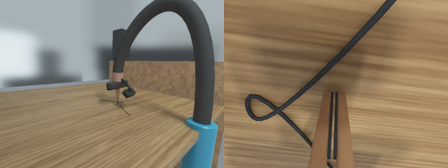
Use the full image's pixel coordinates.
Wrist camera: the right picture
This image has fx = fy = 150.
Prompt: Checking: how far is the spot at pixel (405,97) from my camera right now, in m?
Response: Approx. 0.092 metres.

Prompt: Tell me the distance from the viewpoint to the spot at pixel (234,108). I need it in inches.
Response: Approx. 4.2 inches.

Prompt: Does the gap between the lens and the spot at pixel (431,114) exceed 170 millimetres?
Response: No.

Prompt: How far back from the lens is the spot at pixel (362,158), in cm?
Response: Approx. 14.5 centimetres.

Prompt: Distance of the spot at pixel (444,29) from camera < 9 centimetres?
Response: Yes.

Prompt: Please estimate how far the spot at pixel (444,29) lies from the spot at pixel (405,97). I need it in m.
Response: Approx. 0.041 metres.

